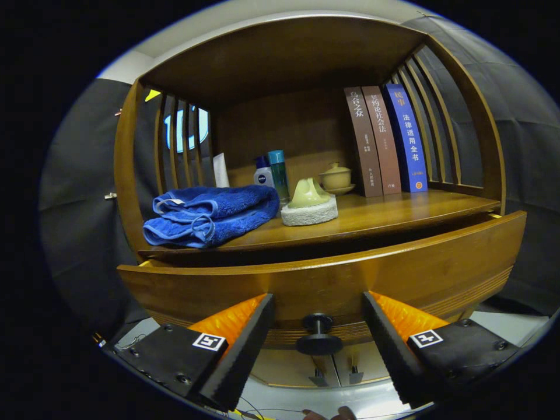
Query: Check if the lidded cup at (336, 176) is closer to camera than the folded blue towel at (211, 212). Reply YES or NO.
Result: NO
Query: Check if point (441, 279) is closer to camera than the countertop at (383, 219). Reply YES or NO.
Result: YES
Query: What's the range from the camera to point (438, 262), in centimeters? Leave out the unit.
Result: 10
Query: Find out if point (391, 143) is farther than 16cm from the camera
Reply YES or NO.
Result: YES
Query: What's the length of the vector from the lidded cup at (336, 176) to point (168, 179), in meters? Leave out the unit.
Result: 0.36
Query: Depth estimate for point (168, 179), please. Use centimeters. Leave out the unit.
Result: 34
